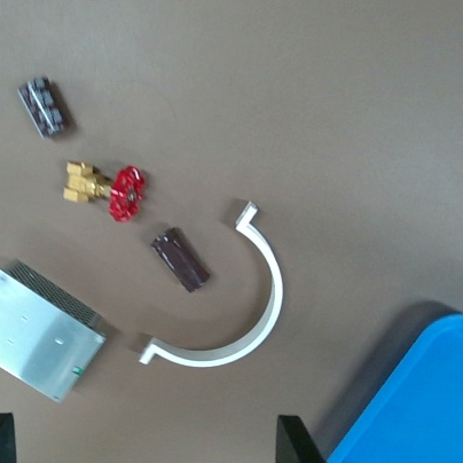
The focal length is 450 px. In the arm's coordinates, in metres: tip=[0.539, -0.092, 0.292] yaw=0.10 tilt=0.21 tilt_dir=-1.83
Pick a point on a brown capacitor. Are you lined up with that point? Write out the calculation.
Brown capacitor: at (179, 259)
Where the gripper would land: (183, 255)
Error right in the picture ≈ -0.003 m
Error up in the picture ≈ -0.004 m
Picture right, in the arm's axes = (cos(yaw), sin(yaw)) = (cos(0.10), sin(0.10)) = (0.995, 0.100)
Picture up, in the arm's axes = (-sin(yaw), cos(yaw)) = (-0.100, 0.995)
Move = error right · picture right + error up · picture up = -0.003 · (0.995, 0.100) + (-0.004) · (-0.100, 0.995) = (-0.003, -0.004) m
New position = tip + move = (0.539, -0.092) + (-0.003, -0.004) = (0.536, -0.096) m
Distance to move = √((-0.003)² + (-0.004)²) = 0.005 m
Lined up (within 0.02 m)? 0.005 < 0.02, so yes
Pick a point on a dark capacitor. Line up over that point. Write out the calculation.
Dark capacitor: at (46, 108)
Where the gripper would land: (183, 255)
Error right in the picture ≈ -0.120 m
Error up in the picture ≈ 0.137 m
Picture right, in the arm's axes = (cos(yaw), sin(yaw)) = (cos(0.10), sin(0.10)) = (0.995, 0.100)
Picture up, in the arm's axes = (-sin(yaw), cos(yaw)) = (-0.100, 0.995)
Move = error right · picture right + error up · picture up = -0.120 · (0.995, 0.100) + 0.137 · (-0.100, 0.995) = (-0.133, 0.124) m
New position = tip + move = (0.539, -0.092) + (-0.133, 0.124) = (0.406, 0.032) m
Distance to move = √((-0.133)² + 0.124²) = 0.182 m
Lined up before the move (within 0.02 m)? 0.182 ≥ 0.02, so no
